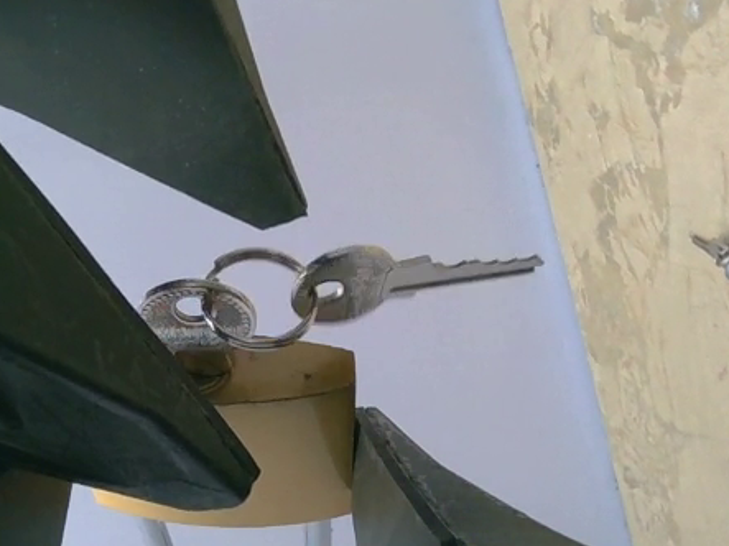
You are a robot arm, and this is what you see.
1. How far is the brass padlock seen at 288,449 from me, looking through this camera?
12.5 centimetres
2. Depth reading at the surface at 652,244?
59.2 centimetres
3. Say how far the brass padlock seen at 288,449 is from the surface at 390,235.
61.3 centimetres
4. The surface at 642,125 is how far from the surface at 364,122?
26.4 centimetres
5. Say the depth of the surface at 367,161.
72.7 centimetres
